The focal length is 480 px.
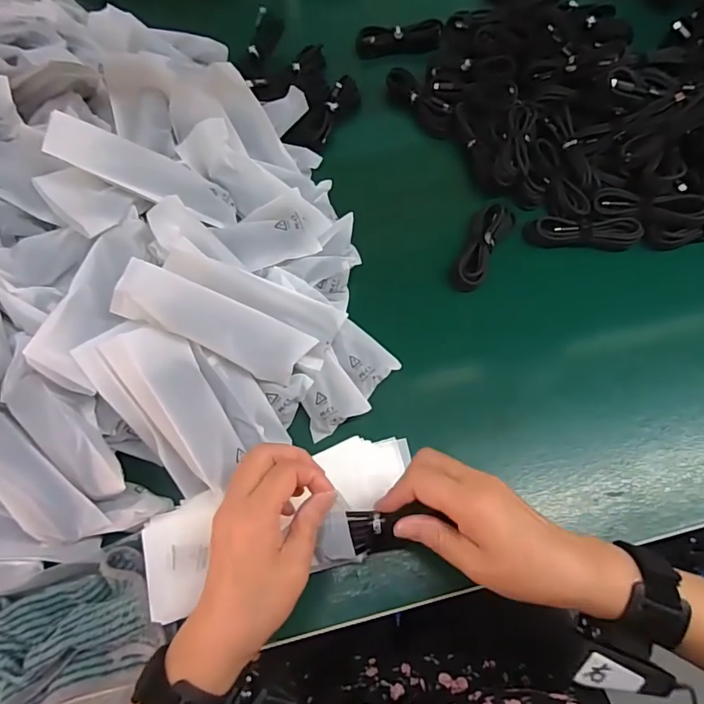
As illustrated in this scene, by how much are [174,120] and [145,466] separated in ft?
1.085

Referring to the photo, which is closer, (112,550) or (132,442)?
(112,550)

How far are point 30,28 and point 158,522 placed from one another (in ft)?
1.726

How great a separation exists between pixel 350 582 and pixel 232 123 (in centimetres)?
44.4

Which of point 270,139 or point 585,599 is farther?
point 270,139

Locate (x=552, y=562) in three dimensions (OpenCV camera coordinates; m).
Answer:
(0.121, 0.127, 0.285)

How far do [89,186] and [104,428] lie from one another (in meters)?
0.195

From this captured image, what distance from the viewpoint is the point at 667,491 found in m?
0.393

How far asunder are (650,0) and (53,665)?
97.4 cm

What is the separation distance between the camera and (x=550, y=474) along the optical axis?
1.323 feet

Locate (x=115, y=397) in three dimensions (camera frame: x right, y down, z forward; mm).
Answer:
(-177, 35, 366)

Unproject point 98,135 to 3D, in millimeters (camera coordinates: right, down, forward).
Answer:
(-200, -171, 385)

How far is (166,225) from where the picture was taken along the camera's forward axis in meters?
0.396

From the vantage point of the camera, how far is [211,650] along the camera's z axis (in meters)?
0.276

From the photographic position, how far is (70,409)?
372 millimetres

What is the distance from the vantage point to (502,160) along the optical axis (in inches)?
19.52

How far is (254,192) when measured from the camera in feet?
1.531

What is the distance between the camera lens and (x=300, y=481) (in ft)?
1.050

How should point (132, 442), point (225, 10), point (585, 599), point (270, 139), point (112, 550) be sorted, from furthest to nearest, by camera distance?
1. point (225, 10)
2. point (270, 139)
3. point (132, 442)
4. point (112, 550)
5. point (585, 599)

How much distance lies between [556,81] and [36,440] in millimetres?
630

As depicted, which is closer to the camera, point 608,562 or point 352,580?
point 608,562

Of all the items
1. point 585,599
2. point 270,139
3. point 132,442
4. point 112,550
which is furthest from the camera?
point 270,139

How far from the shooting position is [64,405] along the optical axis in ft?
1.213
